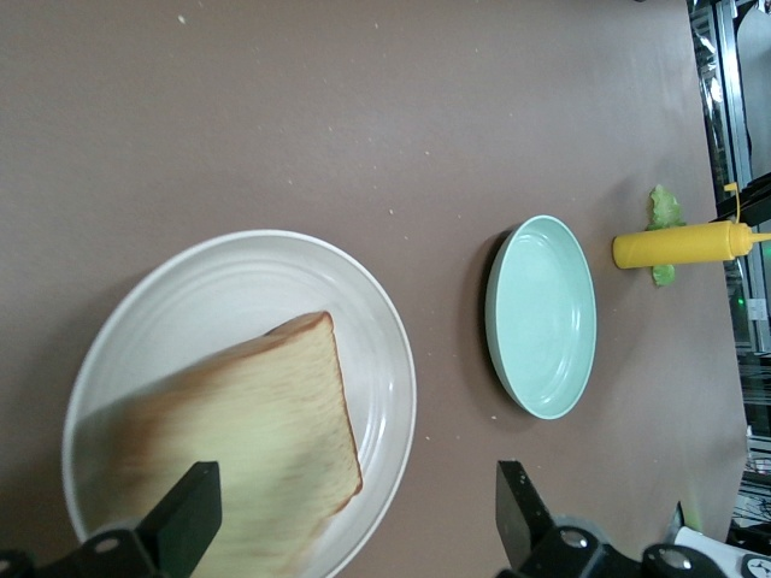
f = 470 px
the plate at 539,304 up/down from approach axis (gripper frame) - Up 2.4 cm.
TCP approach offset of the plate at 539,304 - 32.4 cm.
the plate at 539,304 left-right relation to gripper - Right.
